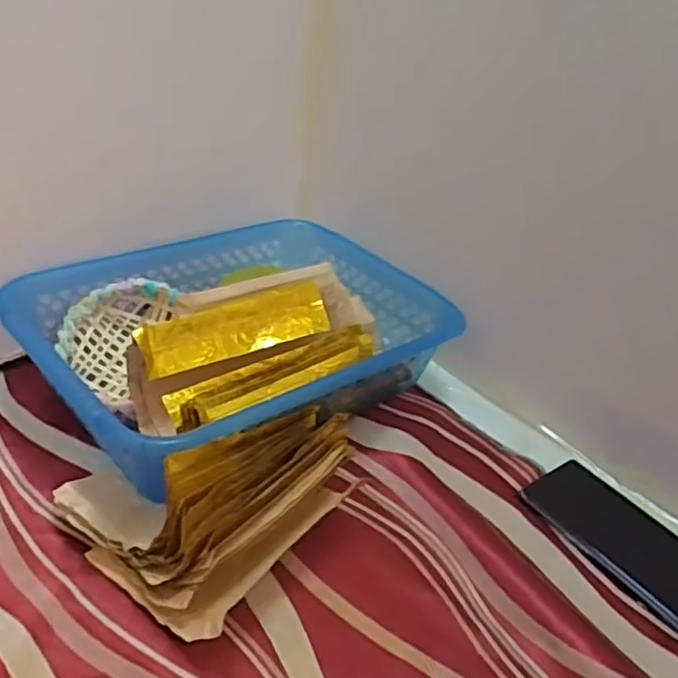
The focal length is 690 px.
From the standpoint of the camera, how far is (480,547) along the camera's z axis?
479 millimetres

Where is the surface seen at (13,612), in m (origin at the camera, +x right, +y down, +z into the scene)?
(-0.193, 0.162, 0.402)

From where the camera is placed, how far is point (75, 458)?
19.60 inches

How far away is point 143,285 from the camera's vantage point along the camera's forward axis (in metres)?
0.58

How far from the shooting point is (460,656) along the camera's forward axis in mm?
418

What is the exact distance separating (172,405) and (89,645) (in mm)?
153

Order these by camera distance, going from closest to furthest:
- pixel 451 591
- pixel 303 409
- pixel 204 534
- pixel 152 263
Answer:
pixel 204 534 → pixel 451 591 → pixel 303 409 → pixel 152 263

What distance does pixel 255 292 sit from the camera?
0.53 metres

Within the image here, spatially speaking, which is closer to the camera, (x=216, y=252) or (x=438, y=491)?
(x=438, y=491)

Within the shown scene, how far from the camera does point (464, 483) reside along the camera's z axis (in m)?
0.54

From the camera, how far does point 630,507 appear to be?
1.791 ft

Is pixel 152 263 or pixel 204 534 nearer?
pixel 204 534

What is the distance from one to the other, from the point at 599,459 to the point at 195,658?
361 millimetres

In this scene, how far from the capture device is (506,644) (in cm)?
42.7

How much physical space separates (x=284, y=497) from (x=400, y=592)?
9.9 centimetres

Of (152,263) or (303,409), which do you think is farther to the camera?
(152,263)

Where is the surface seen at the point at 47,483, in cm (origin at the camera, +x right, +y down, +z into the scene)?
(-20.6, 10.2, 48.2)

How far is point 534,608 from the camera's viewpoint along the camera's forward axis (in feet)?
1.45

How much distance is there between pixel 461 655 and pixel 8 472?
332 mm

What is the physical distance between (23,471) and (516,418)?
412 mm

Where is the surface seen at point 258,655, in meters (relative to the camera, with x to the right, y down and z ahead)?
(-0.047, 0.184, 0.399)

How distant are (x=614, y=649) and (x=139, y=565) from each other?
0.971 feet

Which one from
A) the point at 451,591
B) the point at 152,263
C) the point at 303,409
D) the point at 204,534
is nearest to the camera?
the point at 204,534
